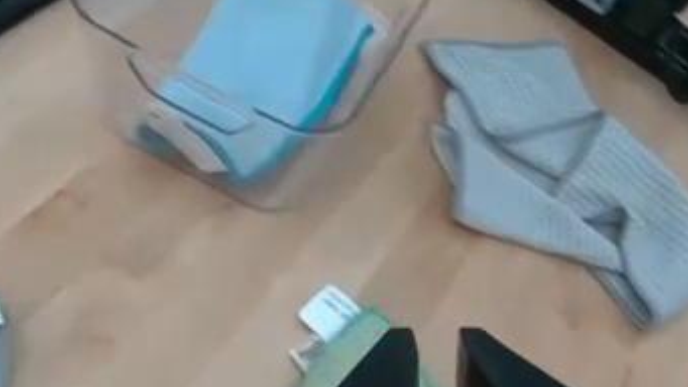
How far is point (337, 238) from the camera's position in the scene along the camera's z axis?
44.1 cm

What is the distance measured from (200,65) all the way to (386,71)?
150 mm

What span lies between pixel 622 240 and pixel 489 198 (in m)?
0.109

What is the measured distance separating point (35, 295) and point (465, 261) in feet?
0.895

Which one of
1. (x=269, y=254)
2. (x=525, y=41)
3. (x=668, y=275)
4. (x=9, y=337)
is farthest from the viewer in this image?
(x=525, y=41)

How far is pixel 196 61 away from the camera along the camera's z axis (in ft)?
1.532

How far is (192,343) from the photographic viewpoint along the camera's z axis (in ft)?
1.242

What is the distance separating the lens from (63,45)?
0.468 meters

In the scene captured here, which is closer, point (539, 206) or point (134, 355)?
point (134, 355)

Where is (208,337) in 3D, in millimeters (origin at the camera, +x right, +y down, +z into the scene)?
(-79, 85, 383)

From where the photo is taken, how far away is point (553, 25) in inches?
24.57

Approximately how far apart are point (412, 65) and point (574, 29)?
0.191 m

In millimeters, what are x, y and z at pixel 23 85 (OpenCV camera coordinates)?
(-209, -70, 444)

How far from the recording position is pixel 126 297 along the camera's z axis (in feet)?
1.261

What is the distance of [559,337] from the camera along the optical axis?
0.442 m

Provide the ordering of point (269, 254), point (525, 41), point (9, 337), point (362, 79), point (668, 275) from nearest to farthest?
point (9, 337) → point (269, 254) → point (668, 275) → point (362, 79) → point (525, 41)

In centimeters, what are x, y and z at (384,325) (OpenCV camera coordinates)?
(2.6, 8.4, 40.9)

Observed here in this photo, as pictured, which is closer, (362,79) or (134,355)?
(134,355)

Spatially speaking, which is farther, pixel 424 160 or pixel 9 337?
pixel 424 160

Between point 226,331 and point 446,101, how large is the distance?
0.830 ft

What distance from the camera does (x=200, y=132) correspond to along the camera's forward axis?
1.383ft

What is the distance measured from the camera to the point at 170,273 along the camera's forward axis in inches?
15.70

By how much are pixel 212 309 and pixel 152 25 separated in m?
0.229
